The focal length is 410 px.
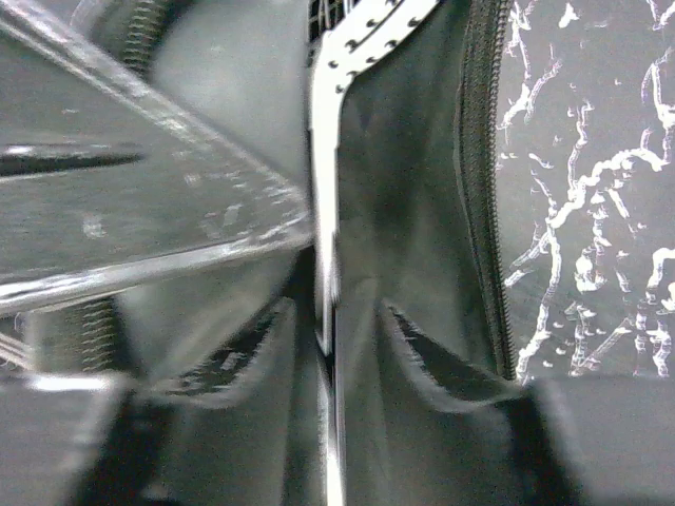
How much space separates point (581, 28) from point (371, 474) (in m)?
0.31

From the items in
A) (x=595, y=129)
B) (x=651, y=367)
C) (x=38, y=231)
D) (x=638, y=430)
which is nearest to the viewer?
(x=638, y=430)

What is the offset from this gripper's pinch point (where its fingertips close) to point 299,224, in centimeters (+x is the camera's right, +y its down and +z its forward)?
(-0.8, -2.7, -5.9)

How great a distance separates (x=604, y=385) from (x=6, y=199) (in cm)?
8.4

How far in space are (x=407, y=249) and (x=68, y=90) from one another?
0.20m

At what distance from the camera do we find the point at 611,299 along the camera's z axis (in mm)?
239

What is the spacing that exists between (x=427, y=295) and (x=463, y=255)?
0.03 metres

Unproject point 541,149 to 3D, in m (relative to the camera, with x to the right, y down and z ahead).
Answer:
(0.124, -0.067, 0.254)

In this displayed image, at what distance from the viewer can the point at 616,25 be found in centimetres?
26.5

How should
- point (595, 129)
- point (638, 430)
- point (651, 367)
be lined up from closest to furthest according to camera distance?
point (638, 430) < point (651, 367) < point (595, 129)

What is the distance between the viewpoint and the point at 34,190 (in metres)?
0.07

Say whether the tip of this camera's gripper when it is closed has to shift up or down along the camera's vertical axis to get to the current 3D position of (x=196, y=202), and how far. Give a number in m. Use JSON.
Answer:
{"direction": "up", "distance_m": 0.030}

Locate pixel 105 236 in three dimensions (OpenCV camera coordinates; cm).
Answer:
(-4.1, -0.4, 7.1)

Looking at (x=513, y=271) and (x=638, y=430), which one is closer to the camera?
(x=638, y=430)

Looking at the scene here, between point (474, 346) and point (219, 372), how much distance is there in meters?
0.19

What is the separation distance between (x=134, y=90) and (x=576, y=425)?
8.6 centimetres

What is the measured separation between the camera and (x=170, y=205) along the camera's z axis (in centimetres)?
7.7

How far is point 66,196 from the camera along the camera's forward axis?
69 millimetres

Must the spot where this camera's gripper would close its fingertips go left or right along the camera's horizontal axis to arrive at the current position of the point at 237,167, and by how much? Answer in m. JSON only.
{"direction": "left", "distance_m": 0.020}

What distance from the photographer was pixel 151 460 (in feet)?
0.15

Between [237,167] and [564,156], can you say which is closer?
[237,167]

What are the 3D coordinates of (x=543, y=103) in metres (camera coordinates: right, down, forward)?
(0.127, -0.097, 0.258)

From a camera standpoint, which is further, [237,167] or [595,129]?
[595,129]

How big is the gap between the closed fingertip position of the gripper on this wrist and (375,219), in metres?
0.11

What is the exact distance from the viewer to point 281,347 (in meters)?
0.11

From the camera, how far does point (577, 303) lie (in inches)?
9.43

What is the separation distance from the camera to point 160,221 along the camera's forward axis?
0.249ft
